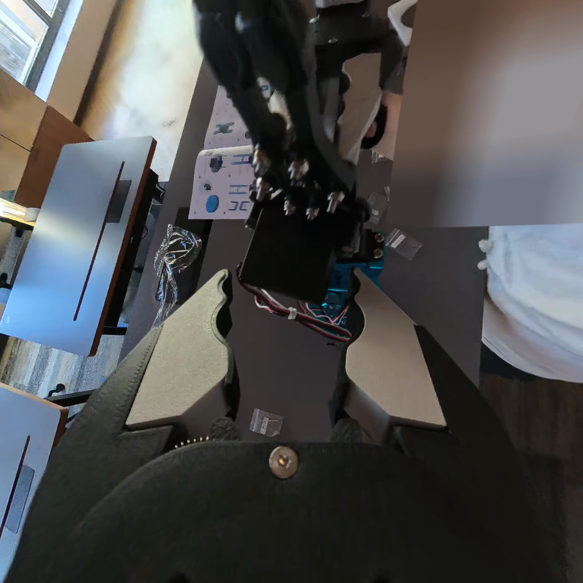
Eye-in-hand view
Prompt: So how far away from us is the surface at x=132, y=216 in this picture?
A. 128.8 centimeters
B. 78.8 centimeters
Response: A.

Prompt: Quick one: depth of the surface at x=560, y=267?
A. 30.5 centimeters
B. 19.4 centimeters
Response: A.

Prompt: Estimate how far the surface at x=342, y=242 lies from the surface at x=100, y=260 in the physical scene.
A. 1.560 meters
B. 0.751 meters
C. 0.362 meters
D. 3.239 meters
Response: A.

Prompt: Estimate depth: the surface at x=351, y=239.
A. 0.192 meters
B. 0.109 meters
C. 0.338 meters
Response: B.

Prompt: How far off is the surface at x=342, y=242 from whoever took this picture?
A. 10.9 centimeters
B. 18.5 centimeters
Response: A.

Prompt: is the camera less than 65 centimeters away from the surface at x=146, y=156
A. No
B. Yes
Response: A.

